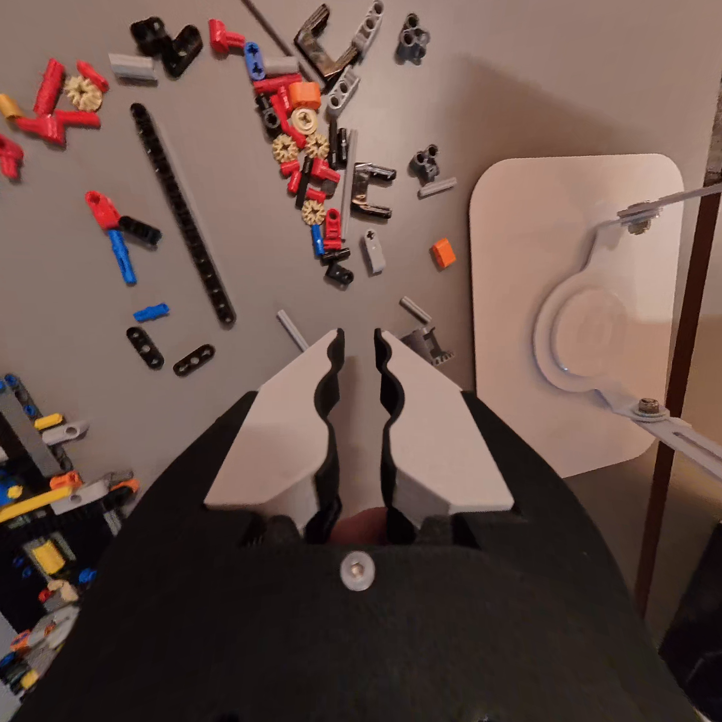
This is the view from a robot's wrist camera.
What's the length of the vector from the white rounded plate near (x=562, y=312) to the partly built model near (x=43, y=519) (centimeters)? Tell me briefly.
Answer: That's roughly 31.5 centimeters.
Range to the white rounded plate near (x=562, y=312) (centimeters)? Tell me briefly.
Answer: Depth: 20.2 centimeters.
delta depth the spot at pixel (x=610, y=493) vs the spot at pixel (x=151, y=176) (centimeters)? Tell me briefly.
Answer: Estimated 11.1 centimeters.
How far away does the partly built model near (x=43, y=519) sit from the point where this was shot (centimeters)? Tell me briefly.
Answer: 14.9 centimeters or so.
Please verify whether the lens is less than 4.8 centimeters from the spot at pixel (x=195, y=519). (Y/N)
Answer: N
Given the spot at pixel (x=590, y=254) and the spot at pixel (x=313, y=272), return the one closer to the camera. Tell me briefly.
Answer: the spot at pixel (x=313, y=272)
